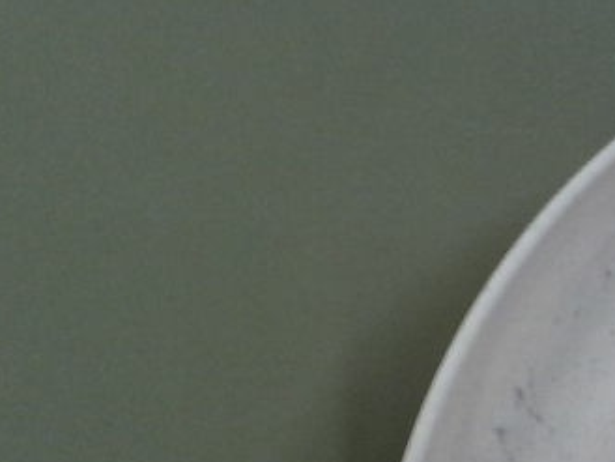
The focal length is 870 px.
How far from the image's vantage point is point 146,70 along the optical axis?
6.51 inches

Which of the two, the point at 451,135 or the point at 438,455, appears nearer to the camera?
the point at 438,455

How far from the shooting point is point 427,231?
0.167m

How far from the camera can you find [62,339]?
15.9 cm

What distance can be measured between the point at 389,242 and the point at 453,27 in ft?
0.146

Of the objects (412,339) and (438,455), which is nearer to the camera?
(438,455)

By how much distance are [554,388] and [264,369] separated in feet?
0.174

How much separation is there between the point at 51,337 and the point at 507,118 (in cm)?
9.6

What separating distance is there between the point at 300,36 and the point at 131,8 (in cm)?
3.2

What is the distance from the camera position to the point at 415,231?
167 mm

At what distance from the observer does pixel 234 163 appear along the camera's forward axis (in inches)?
6.50

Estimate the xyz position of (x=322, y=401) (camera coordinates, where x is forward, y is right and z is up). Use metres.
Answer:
(0.162, 0.003, -0.032)

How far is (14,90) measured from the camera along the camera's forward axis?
6.42 inches

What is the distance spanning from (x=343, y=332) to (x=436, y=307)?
1.9 cm

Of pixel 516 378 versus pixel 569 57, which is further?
pixel 569 57

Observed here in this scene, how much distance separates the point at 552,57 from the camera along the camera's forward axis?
172 millimetres

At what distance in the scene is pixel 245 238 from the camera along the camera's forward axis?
6.45 inches

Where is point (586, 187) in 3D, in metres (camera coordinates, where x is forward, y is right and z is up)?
(0.149, 0.048, 0.007)

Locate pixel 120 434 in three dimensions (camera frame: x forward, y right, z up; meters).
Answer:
(0.159, -0.034, -0.037)

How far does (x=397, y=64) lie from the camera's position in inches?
6.68

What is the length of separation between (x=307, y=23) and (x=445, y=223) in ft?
0.154
